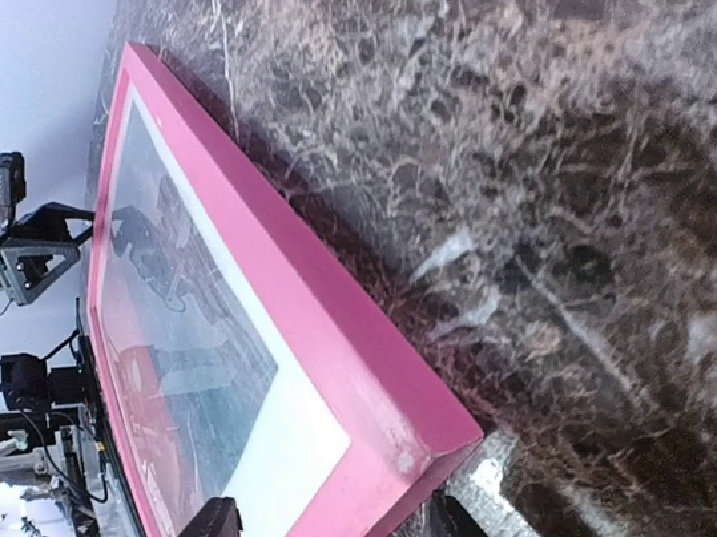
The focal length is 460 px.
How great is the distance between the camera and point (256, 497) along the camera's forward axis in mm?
176

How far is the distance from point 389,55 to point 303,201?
5.9 centimetres

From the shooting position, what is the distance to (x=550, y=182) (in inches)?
3.57

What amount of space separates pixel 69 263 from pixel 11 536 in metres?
3.726

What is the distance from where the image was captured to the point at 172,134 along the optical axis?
220 millimetres

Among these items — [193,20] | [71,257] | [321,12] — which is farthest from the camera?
[71,257]

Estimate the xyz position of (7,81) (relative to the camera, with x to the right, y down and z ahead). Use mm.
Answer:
(-560, -313, 542)

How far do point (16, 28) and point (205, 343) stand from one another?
0.700m

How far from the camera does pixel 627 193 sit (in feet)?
0.254

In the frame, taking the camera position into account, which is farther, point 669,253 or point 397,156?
point 397,156

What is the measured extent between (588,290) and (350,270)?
0.075m

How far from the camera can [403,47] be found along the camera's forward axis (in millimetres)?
122

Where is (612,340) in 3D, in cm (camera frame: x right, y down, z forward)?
(5.0, 1.4, 8.0)

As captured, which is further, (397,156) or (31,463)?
(31,463)

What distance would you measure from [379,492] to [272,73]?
162 mm

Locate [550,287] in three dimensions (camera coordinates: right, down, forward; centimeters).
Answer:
(4.1, 0.4, 9.1)

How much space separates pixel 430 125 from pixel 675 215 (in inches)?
2.59

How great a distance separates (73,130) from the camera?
25.40 inches

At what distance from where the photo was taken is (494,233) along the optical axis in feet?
0.334

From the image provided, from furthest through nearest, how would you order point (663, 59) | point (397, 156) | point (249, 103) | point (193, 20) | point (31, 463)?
point (31, 463) → point (193, 20) → point (249, 103) → point (397, 156) → point (663, 59)

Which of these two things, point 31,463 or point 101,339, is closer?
point 101,339

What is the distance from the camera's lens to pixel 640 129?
7.4 centimetres

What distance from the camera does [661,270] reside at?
0.238 feet
